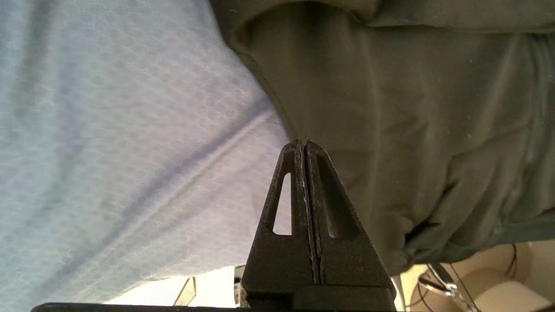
Question: Tell me the distance between the camera and the garment @ (412, 108). Give it in meters.
Answer: around 0.225 m

Question: What's the straight distance from the garment @ (412, 108) over to point (133, 47), in meters?
Answer: around 0.206 m

Question: How far off is point (197, 63) from whoever took this picture, in meters?
Answer: around 0.183 m

Question: How far would I have to move to get from point (246, 41) to point (4, 287) in a straight line, in meters?
Answer: around 0.235 m

Question: what is distance of point (288, 89) to the camera
Give it in meters.
Answer: around 0.186 m

Question: Depth of point (357, 47) from the viewer, in meters?
Answer: around 0.192 m

